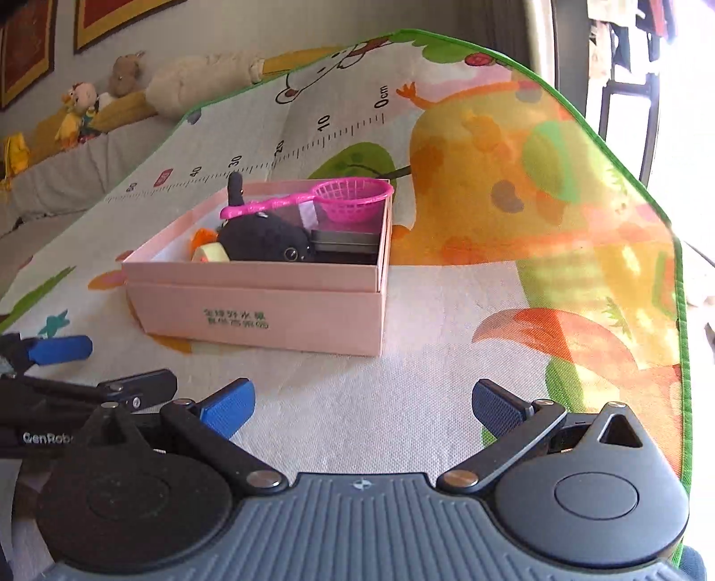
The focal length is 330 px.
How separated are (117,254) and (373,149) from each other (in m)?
0.38

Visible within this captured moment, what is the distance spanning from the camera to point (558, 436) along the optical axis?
7.5 cm

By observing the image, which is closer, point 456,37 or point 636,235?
point 636,235

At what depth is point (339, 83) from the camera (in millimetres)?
475

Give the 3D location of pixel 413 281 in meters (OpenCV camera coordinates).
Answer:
(0.047, -0.017, 0.305)

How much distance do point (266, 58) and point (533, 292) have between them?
1.01 metres

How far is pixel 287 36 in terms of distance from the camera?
89.3cm

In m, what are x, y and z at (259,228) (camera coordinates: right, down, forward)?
(-0.080, -0.056, 0.246)

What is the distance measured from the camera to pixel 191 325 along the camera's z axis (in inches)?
8.87

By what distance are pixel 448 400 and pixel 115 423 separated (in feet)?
0.59

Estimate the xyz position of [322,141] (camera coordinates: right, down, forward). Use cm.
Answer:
(-5.8, -23.8, 45.8)

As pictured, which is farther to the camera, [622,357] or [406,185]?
[406,185]

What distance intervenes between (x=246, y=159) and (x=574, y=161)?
52.3 centimetres

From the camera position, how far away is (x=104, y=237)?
485 mm

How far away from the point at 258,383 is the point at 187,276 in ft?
0.28

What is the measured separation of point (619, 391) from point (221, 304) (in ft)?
0.95

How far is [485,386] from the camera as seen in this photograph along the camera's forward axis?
0.402 feet

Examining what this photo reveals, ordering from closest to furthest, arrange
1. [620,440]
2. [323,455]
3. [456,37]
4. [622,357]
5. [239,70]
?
[620,440] → [323,455] → [622,357] → [239,70] → [456,37]

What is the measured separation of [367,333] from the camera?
0.21 meters

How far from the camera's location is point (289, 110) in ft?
1.77

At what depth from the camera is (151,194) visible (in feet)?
1.86

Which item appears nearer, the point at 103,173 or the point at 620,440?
the point at 620,440

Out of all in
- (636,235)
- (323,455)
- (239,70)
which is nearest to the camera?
(323,455)
